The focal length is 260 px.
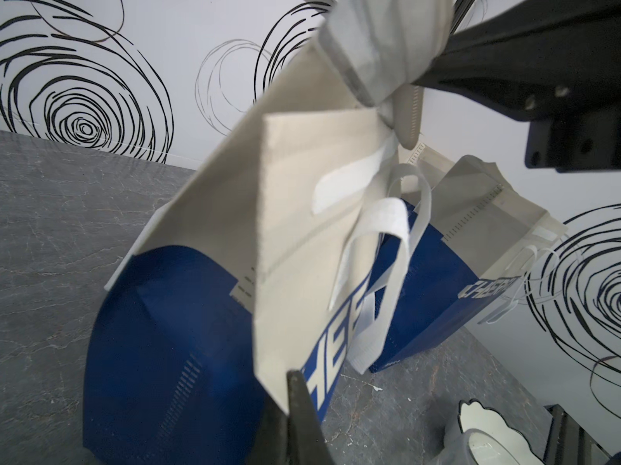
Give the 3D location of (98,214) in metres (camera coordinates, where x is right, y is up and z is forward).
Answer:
(-0.293, 0.024, 0.331)

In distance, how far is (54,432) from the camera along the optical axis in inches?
6.62

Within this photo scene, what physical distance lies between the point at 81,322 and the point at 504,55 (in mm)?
354

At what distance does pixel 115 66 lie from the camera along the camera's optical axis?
0.424m

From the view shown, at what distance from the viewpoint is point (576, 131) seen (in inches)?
5.88

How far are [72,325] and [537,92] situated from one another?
376 mm

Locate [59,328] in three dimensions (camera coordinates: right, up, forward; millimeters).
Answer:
(-229, -82, 214)

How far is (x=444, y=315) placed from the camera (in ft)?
1.107

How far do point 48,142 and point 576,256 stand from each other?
3.323 ft

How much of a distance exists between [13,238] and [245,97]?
1.585 feet

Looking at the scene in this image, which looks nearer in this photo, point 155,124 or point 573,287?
point 155,124

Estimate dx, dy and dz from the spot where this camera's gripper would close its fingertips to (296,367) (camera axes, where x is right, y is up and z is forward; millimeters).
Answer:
(4, 9, -7)

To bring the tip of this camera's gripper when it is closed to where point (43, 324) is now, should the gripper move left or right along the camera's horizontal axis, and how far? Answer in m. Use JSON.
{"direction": "left", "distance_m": 0.231}

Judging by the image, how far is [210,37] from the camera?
485 millimetres

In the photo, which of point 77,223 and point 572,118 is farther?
point 77,223

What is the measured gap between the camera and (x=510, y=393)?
0.546 meters

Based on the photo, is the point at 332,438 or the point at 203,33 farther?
the point at 203,33

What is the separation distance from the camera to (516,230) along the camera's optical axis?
293 mm

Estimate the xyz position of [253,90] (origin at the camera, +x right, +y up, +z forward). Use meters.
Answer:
(-0.134, 0.306, 0.592)

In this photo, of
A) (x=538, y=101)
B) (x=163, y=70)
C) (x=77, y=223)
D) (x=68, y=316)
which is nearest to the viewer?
(x=538, y=101)

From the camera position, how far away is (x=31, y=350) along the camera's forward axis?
192mm

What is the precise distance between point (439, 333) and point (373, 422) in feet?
0.519

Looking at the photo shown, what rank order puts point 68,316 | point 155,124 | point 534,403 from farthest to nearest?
point 534,403
point 155,124
point 68,316

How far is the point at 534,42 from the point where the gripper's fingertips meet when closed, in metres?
0.160

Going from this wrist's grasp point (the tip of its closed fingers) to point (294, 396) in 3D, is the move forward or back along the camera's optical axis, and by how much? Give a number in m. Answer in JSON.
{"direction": "back", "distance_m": 0.017}

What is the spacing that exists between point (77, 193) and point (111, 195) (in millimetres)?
43

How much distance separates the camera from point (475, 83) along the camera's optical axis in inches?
5.72
